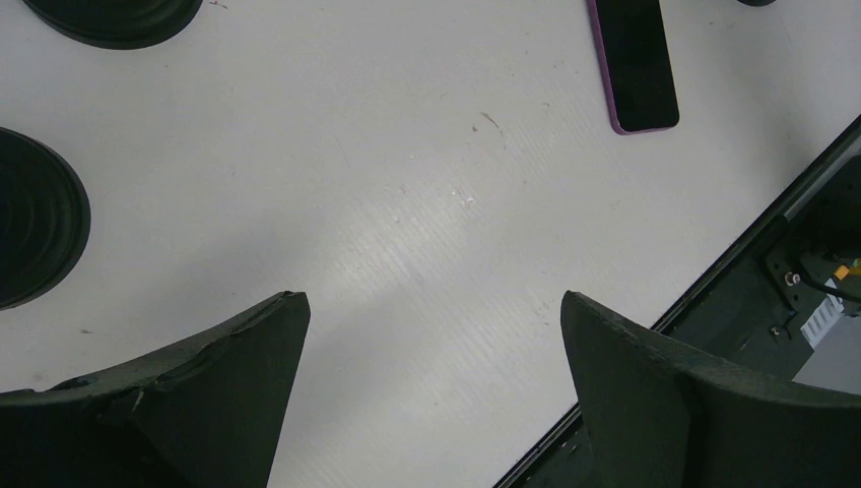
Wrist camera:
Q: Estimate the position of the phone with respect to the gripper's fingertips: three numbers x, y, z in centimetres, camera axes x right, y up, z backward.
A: (17.3, 22.6, -24.6)
